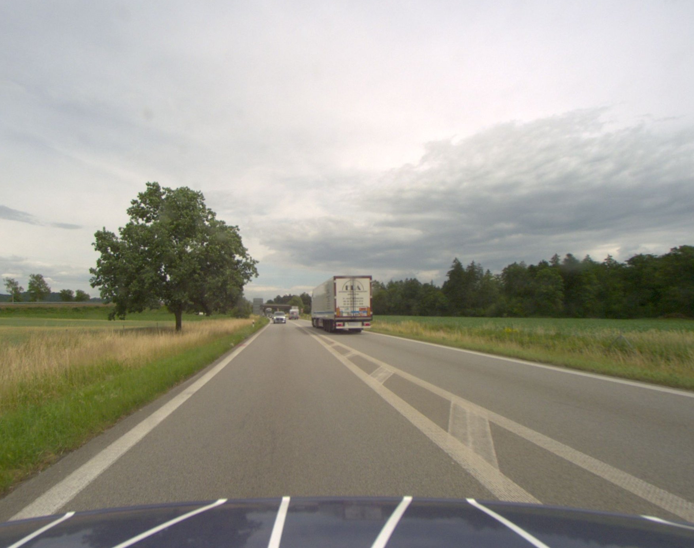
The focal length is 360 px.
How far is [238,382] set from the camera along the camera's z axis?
8.25 meters

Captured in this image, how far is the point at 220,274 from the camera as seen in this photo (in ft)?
89.7

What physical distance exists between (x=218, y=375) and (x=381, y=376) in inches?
170

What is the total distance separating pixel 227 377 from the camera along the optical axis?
8.80 m

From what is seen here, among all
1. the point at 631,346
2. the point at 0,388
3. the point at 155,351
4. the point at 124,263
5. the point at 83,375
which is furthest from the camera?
the point at 124,263

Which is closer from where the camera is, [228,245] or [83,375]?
[83,375]

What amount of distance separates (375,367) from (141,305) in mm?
18853

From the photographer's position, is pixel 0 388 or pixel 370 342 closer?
pixel 0 388

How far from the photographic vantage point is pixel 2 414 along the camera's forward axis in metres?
4.98

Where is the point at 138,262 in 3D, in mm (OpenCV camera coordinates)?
(-14214, -863, 22729)

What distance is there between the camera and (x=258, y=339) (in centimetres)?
2108

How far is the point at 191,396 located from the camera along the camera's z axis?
710 centimetres

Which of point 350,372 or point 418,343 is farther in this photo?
point 418,343

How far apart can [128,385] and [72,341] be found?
11.6 meters

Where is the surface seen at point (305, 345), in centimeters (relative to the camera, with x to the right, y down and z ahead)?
(-210, 351, 1740)

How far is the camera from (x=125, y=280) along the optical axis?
2361cm

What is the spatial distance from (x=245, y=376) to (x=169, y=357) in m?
6.19

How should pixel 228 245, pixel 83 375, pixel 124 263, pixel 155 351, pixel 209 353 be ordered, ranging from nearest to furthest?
pixel 83 375 → pixel 209 353 → pixel 155 351 → pixel 124 263 → pixel 228 245

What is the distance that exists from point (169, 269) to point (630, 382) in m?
24.3

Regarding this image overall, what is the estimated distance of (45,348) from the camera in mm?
13369

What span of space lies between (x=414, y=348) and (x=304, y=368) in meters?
7.16

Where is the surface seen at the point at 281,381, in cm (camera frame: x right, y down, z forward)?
(-159, 258, 833)

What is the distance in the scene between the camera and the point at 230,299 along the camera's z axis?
82.3 feet
